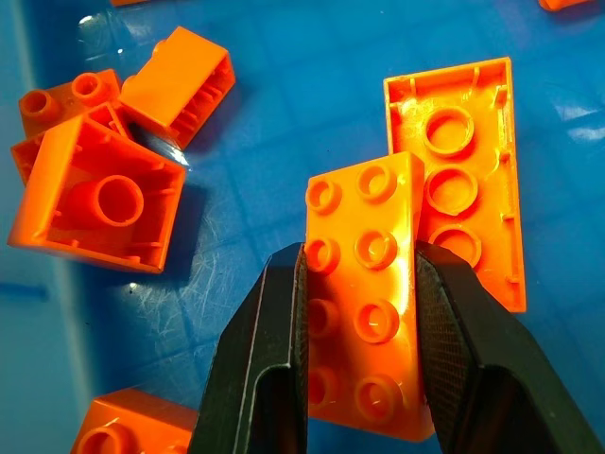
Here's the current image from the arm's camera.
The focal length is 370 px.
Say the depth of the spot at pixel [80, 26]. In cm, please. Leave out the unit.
13.9
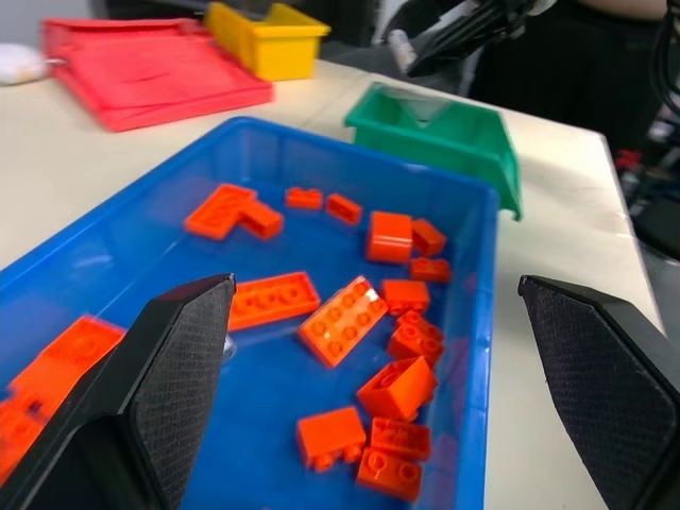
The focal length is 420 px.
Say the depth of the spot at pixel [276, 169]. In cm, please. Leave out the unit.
37.3
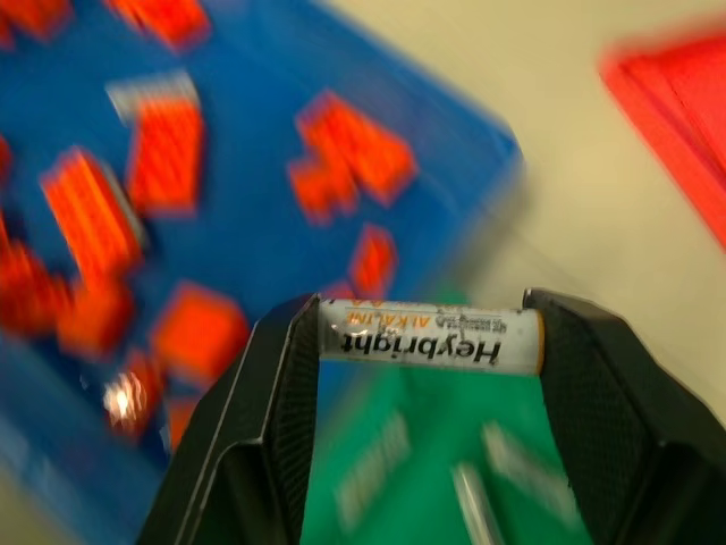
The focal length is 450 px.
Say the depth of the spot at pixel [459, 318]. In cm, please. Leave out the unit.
9.4
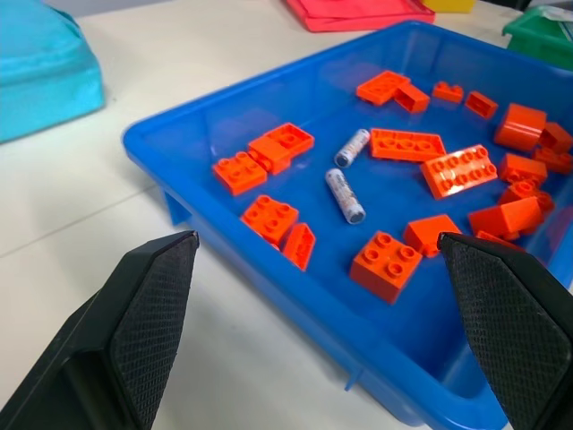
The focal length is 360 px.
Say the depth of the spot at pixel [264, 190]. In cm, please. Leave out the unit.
26.1
